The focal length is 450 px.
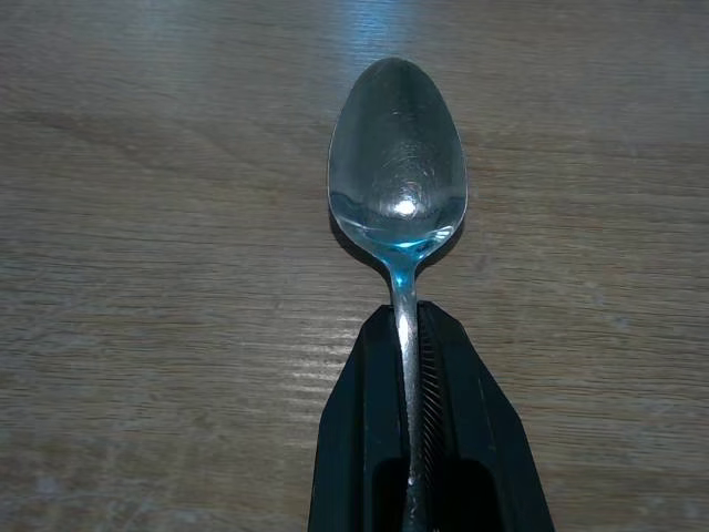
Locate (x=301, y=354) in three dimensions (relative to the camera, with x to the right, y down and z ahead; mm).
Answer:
(-12, 22, 110)

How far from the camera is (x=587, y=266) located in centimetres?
12.4

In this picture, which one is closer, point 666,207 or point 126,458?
point 126,458

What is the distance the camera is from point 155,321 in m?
0.112

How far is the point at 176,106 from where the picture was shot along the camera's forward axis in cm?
14.8

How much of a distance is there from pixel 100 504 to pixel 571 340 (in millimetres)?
111

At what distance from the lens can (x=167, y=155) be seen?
0.138m

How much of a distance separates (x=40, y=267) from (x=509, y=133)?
0.140 meters

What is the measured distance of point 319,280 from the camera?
120mm

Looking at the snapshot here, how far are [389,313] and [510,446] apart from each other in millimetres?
39

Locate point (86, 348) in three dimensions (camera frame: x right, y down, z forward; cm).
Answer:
(-6.3, 2.1, 10.8)

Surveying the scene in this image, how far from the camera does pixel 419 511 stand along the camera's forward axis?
0.073 meters

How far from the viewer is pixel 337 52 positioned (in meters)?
0.163

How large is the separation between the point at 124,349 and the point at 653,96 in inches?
7.21

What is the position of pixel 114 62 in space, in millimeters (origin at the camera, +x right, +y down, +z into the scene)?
(-81, -68, 157)

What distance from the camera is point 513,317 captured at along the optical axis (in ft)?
0.382

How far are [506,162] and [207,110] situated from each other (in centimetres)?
9.6

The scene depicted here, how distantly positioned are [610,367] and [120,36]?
0.187 meters

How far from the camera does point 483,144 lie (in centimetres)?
14.4

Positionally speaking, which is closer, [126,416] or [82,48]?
[126,416]

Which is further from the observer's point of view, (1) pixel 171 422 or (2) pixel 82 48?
(2) pixel 82 48
